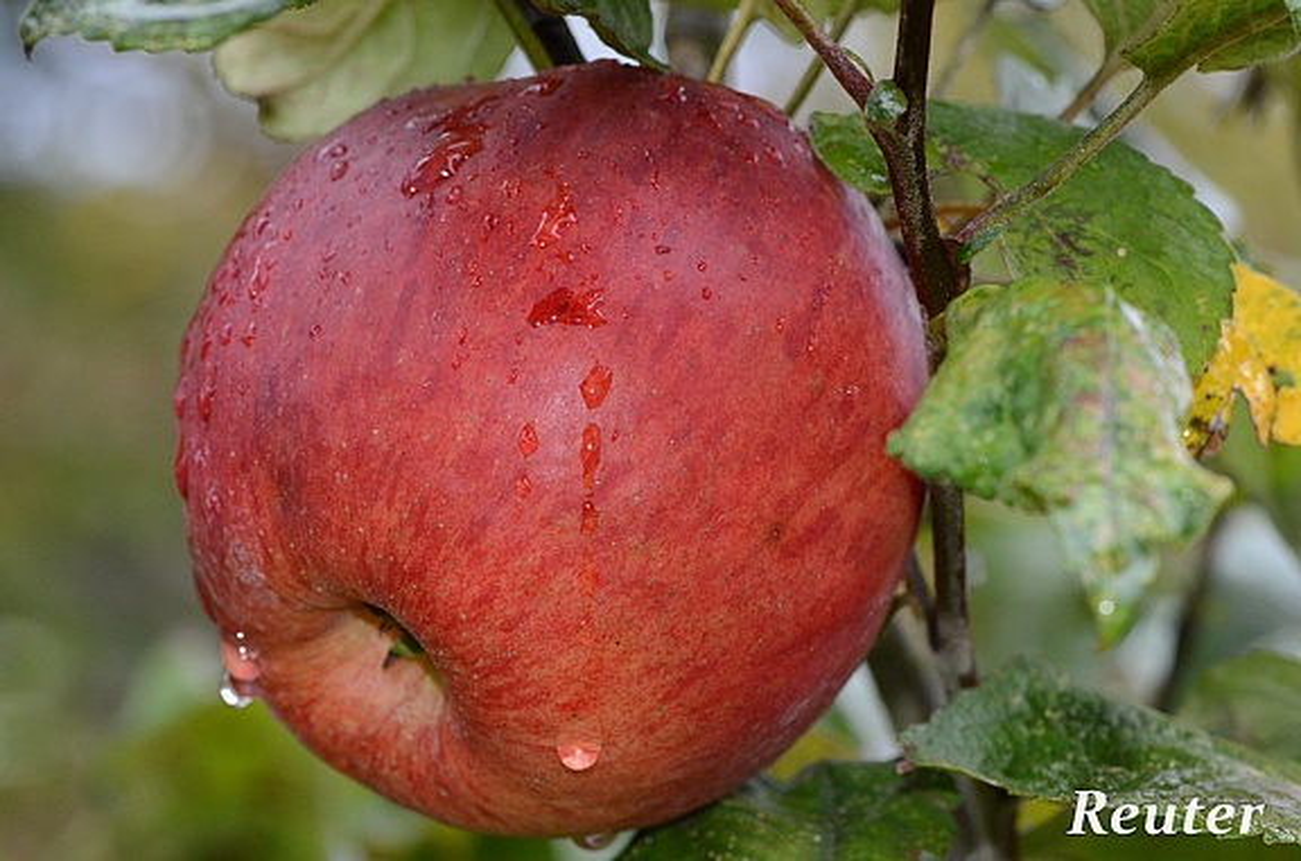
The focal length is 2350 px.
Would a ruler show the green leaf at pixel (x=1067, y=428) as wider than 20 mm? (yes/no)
Yes.
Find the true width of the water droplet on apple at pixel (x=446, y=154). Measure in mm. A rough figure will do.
6 mm.
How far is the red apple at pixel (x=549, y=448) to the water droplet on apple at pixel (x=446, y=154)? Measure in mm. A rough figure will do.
42 mm.
